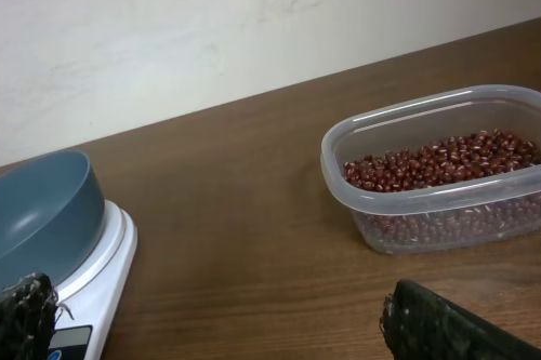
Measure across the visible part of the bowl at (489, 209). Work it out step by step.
Actual size ≈ 12.3 cm
Edges: (438, 94), (469, 245)
Size in pixels = √((469 − 438)² + (245 − 94)²) = 154 px
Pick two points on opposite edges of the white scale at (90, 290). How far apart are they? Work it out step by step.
Actual size ≈ 4.7 cm
Edges: (68, 277), (120, 295)
Size in pixels = √((120 − 68)² + (295 − 277)²) = 55 px
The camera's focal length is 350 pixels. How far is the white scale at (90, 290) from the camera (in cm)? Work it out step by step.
Depth = focal length × actual size / size in pixels = 350 × 4.7 / 55 = 29.9 cm
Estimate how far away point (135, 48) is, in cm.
58.2
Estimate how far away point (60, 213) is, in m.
0.273
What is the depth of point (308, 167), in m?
0.397
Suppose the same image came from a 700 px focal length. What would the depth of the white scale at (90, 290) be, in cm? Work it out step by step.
Depth = focal length × actual size / size in pixels = 700 × 4.7 / 55 = 59.8 cm
